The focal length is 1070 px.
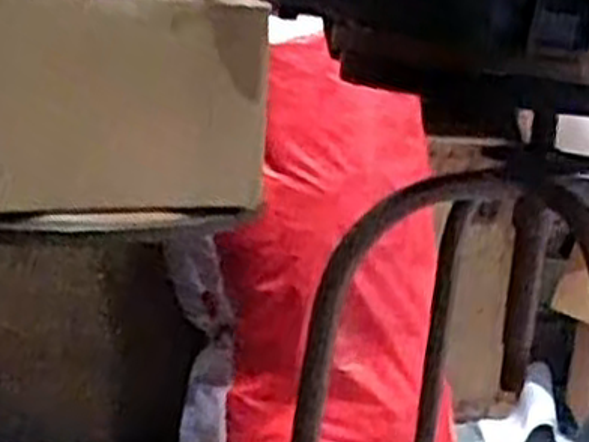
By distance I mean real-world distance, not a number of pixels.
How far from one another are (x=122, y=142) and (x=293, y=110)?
0.303 m

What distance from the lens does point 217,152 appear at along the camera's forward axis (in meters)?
1.108

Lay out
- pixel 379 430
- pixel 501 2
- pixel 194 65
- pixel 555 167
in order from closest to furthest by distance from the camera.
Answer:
pixel 501 2, pixel 555 167, pixel 194 65, pixel 379 430

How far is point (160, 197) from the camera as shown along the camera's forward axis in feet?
3.768

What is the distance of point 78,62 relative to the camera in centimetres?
103.4

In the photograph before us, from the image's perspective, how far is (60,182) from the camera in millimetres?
1139

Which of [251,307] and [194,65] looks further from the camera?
[251,307]

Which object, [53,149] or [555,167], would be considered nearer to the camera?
[555,167]

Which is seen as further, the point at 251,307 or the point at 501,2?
the point at 251,307

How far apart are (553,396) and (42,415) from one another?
87.4cm

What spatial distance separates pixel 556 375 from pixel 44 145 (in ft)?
3.693

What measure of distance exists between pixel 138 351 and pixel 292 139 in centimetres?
44.9

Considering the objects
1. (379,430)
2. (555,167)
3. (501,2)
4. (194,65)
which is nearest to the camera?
(501,2)

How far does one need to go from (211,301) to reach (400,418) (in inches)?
11.31

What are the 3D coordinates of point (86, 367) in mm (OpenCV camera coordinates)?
(-294, 213, 1604)

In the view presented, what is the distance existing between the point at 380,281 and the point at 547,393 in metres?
0.637

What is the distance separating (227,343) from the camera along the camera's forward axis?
141.0 cm

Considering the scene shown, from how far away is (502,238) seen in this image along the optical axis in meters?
1.558

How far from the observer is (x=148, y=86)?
105.0cm

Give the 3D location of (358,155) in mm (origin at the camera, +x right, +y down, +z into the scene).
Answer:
(84, -83, 1392)

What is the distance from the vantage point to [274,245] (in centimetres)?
134.4

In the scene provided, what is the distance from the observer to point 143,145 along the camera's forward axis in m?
1.101

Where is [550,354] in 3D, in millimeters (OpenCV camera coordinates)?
(460, 238, 1881)
